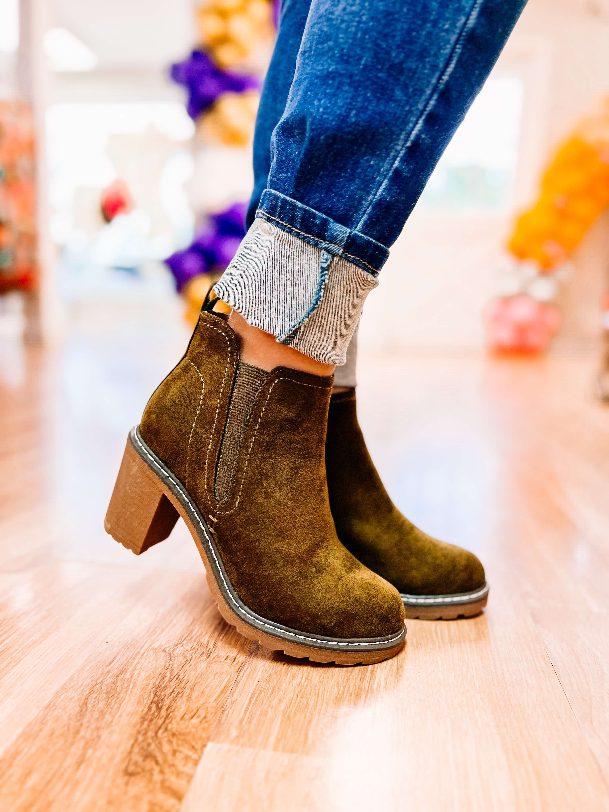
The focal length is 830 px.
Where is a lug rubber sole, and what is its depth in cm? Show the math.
Position in the image: (157, 519)
Edges: (116, 480), (372, 663)
Apparent span = sqrt((372 - 116)**2 + (663 - 480)**2) = 315 px
Real span ~ 22.6 cm
Distance from the camera = focal length * real span / apparent span = 830 * 22.6 / 315 = 59.5 cm
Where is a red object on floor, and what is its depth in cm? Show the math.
Position in the image: (520, 324)
Edges: (486, 325), (559, 322)
Apparent span = sqrt((559 - 486)**2 + (325 - 322)**2) = 73 px
Real span ~ 29.8 cm
Distance from the camera = focal length * real span / apparent span = 830 * 29.8 / 73 = 338.8 cm
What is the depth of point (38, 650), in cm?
56.5
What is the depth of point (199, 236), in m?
2.520
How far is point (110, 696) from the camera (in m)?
0.520
